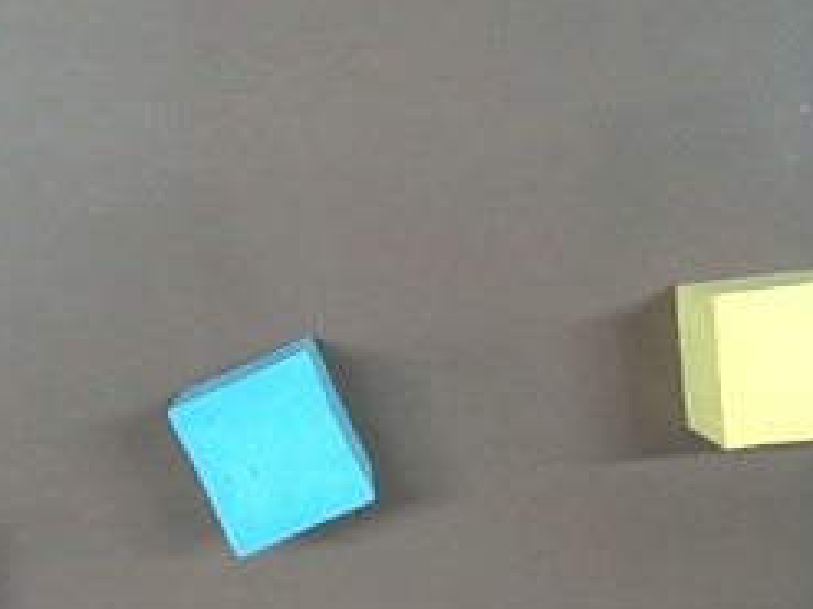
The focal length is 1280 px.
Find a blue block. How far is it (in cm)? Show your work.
Location: (268, 436)
Opposite edges: (238, 370), (310, 529)
Span in the image = √((310 − 238)² + (529 − 370)²) = 175 px
Physical span ≈ 6.5 cm
Depth = focal length × physical span / span in the image = 1280 × 6.5 / 175 = 47.5 cm
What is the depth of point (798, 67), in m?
0.506
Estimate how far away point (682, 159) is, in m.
0.513
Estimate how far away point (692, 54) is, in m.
0.505
